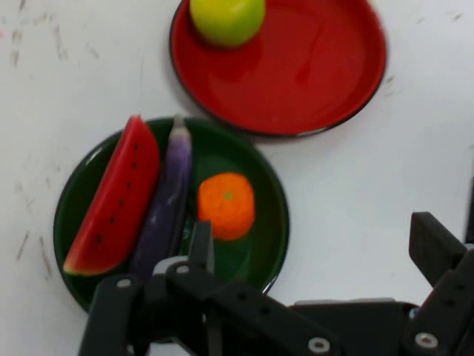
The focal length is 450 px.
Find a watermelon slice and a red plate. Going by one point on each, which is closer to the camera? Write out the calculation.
Watermelon slice: pixel (114, 199), depth ≈ 38.3 cm
Red plate: pixel (312, 75), depth ≈ 50.7 cm
Compare the depths: 38.3 < 50.7
Closer to the camera: watermelon slice
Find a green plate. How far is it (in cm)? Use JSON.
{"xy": [270, 193], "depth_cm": 43.2}
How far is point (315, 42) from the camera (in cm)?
52.3
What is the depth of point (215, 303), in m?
0.115
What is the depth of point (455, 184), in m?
0.462
